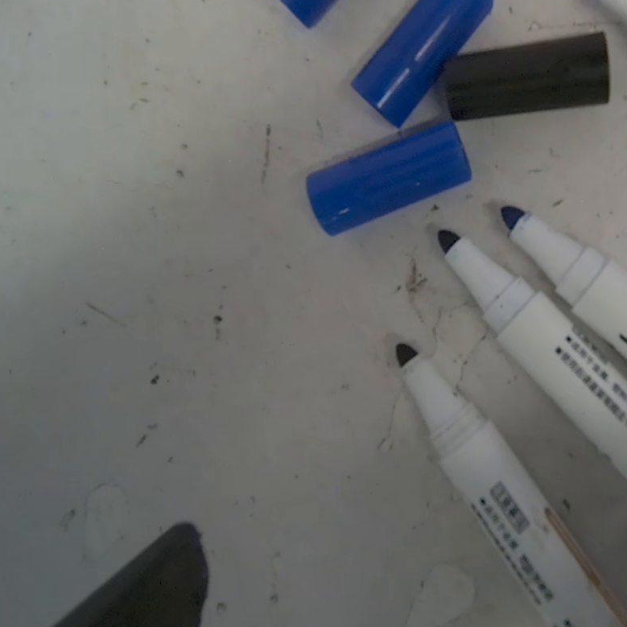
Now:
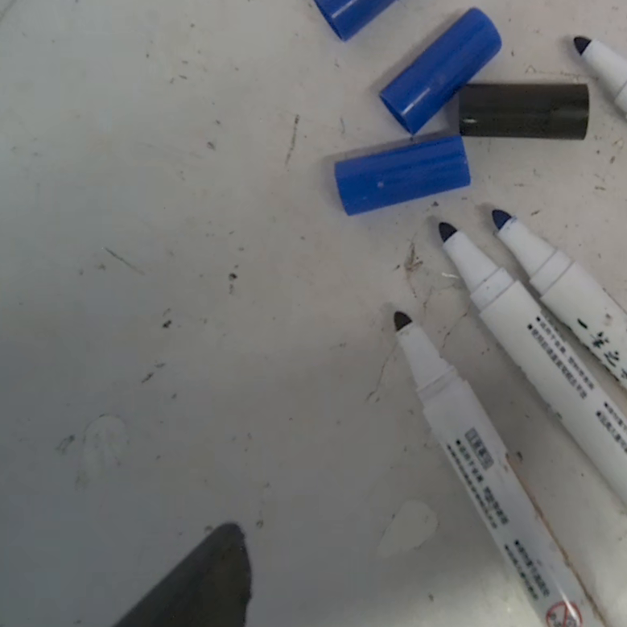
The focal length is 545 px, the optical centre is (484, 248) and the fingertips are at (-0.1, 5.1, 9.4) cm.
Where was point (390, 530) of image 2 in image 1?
[420, 600]
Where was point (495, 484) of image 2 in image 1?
[533, 552]
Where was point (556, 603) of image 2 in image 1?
out of view
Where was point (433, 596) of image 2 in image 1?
out of view
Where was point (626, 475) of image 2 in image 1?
out of view
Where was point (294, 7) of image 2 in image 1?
[253, 0]
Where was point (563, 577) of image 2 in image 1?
out of view
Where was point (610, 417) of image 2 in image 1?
out of view
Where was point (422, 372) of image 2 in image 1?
[435, 415]
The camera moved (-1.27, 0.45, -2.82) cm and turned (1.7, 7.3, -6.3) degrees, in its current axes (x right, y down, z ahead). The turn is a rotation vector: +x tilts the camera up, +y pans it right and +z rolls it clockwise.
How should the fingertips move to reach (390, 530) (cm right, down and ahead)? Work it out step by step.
Same point in image 1: (420, 600)
Lens distortion: small
Without the rotation = (420, 600) rotated by (-1.7, -7.3, 6.3) degrees = (305, 620)
Parallax in y = 620 - 530 = 90 px
Pixels from centre = 620 - 248 = 372 px
Depth = (focal length * move down - pixels from centre * move ahead) / parallax = (545 * 0.45 - 372 * (-2.82)) / 90 = (245.25 - (-1049.04)) / 90 = 1294.29 / 90 = 14.4 cm
Right of the camera: about -2.5 cm
Down from the camera: about 7.0 cm
Offset = (right, down, depth) - fingertips = (-2.5, 7.0, 14.4) - (-0.1, 5.1, 9.4) = (-2.4, 1.9, 5.0) cm
Is that point where the fingertips would close? no
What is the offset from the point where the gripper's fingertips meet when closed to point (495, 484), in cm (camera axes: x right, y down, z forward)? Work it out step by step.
Same point in image 1: (533, 552)
Lens distortion: small
Without the rotation = (533, 552) rotated by (-1.7, -7.3, 6.3) degrees = (429, 574)
Parallax in y = 574 - 484 = 90 px
Pixels from centre = 574 - 248 = 326 px
Depth = (focal length * move down - pixels from centre * move ahead) / parallax = (545 * 0.45 - 326 * (-2.82)) / 90 = (245.25 - (-919.32)) / 90 = 1164.57 / 90 = 12.9 cm
Right of the camera: about 0.3 cm
Down from the camera: about 5.2 cm
Offset = (right, down, depth) - fingertips = (0.3, 5.2, 12.9) - (-0.1, 5.1, 9.4) = (0.4, 0.1, 3.5) cm
Is that point where the fingertips would close? no
